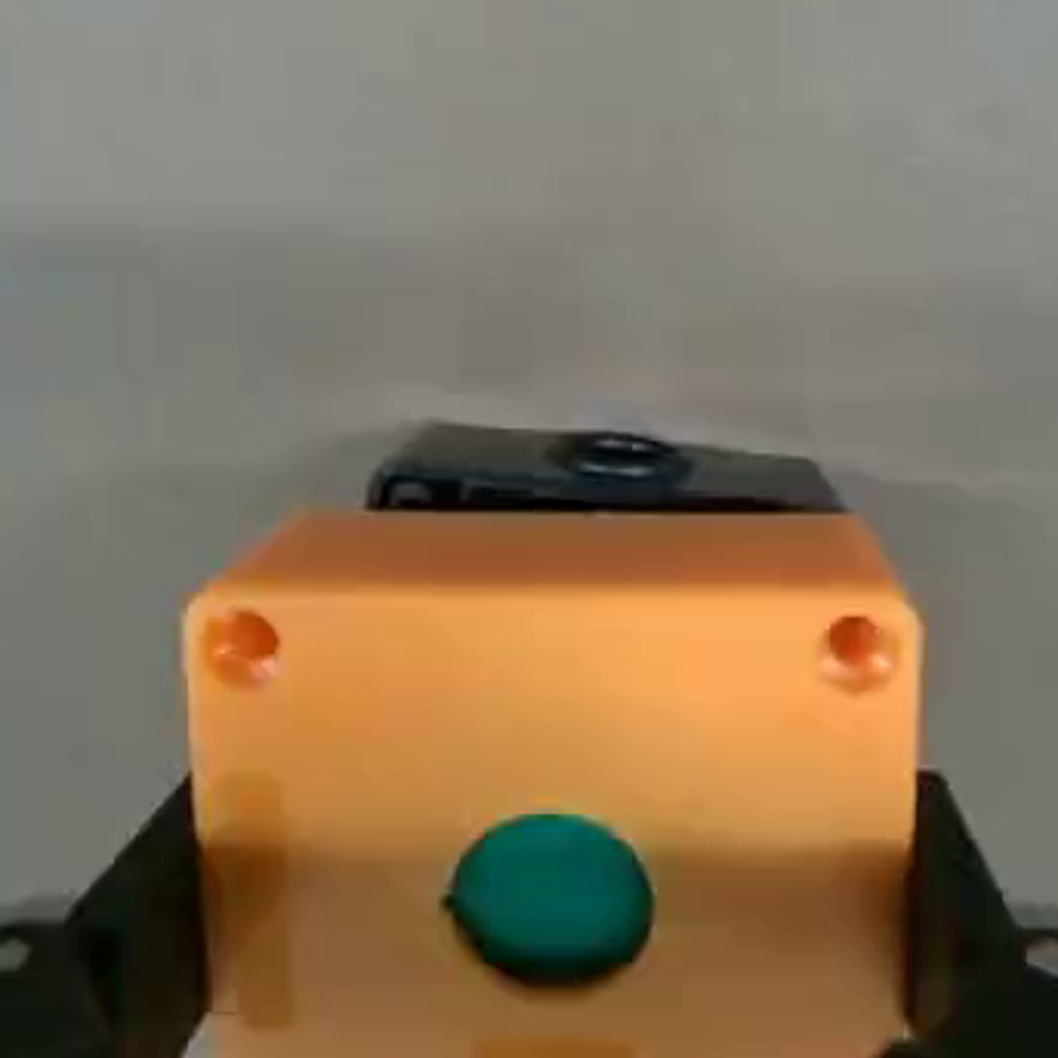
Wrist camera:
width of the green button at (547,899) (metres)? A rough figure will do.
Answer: 0.02m
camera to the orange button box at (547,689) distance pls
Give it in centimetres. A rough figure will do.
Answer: 12cm
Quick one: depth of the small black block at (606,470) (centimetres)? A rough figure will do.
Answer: 18cm
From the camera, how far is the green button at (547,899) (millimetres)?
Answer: 124mm
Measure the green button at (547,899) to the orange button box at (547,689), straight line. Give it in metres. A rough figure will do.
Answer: 0.02m
